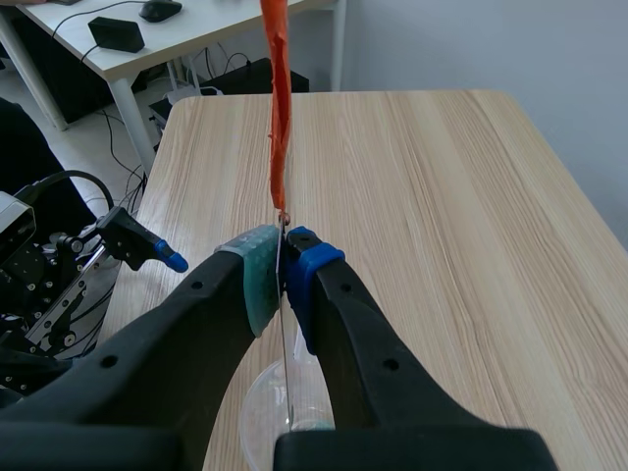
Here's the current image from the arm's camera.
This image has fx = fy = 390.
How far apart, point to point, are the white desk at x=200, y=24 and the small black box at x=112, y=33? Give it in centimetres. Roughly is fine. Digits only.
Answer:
20
